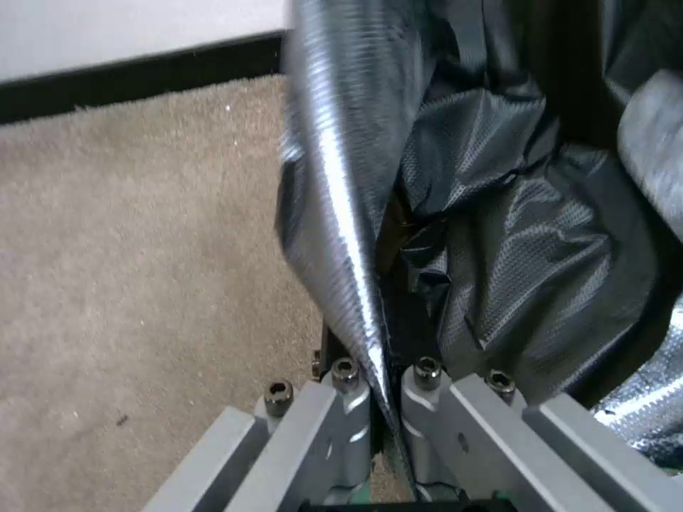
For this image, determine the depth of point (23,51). 49cm
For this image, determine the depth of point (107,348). 39cm
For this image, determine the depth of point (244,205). 47cm
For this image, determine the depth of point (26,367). 39cm
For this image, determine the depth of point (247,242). 44cm
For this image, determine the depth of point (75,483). 34cm
